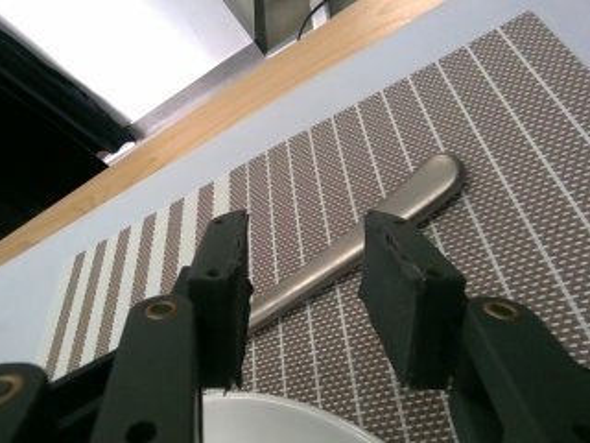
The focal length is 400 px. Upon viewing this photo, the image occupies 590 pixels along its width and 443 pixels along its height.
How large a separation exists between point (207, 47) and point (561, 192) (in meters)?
1.68

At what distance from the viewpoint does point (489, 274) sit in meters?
0.12

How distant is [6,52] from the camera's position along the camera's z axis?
1.44 metres

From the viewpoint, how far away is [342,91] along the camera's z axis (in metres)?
0.20

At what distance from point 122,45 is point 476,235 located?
1.75 meters

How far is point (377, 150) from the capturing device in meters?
0.17

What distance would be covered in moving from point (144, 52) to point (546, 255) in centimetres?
176.1

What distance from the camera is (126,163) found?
35.1cm

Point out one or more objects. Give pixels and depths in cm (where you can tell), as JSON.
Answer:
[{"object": "metal utensil", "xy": [356, 246]}, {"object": "mat", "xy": [528, 139], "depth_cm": 13.9}]

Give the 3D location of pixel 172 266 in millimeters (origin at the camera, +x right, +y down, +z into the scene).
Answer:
(-64, 24, 206)

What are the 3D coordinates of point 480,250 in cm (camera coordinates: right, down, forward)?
(5.8, 0.9, 12.9)

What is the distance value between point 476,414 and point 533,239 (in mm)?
74

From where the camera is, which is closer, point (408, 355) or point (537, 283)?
point (408, 355)

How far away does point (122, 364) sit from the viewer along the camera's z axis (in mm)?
56

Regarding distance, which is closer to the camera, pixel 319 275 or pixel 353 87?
pixel 319 275

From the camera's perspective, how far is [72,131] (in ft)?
5.39

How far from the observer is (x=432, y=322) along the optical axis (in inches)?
2.86

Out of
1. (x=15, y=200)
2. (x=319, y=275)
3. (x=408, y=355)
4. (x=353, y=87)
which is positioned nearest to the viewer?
(x=408, y=355)
